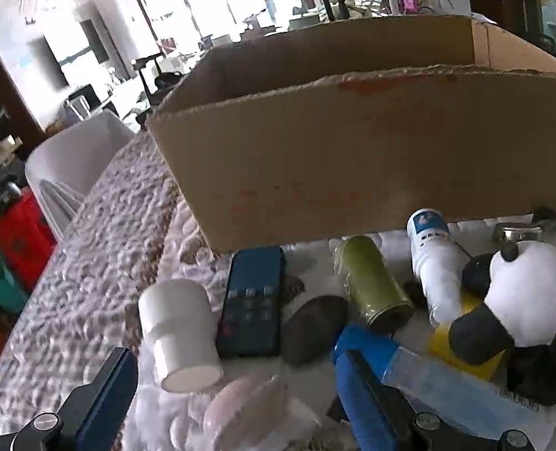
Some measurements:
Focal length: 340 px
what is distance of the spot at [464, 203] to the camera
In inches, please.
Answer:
about 8.9 in
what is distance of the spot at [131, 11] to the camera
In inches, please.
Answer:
about 143.4 in
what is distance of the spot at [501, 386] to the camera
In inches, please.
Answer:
about 5.5 in
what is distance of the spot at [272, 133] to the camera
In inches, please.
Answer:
about 7.9 in
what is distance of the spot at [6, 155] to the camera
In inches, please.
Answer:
about 56.6 in
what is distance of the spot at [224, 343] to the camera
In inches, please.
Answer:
about 7.9 in
